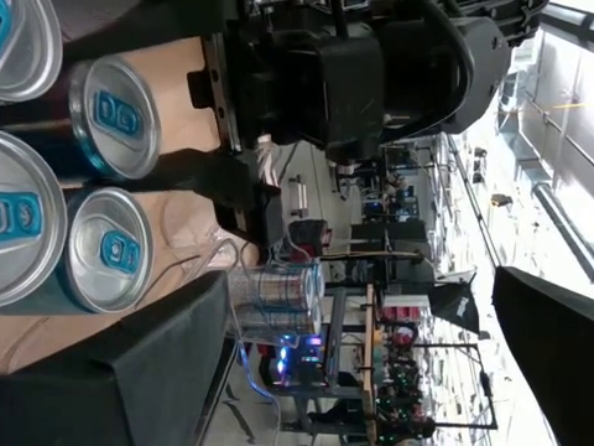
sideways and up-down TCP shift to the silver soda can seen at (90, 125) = 0.10 metres to the left and 0.04 metres up.
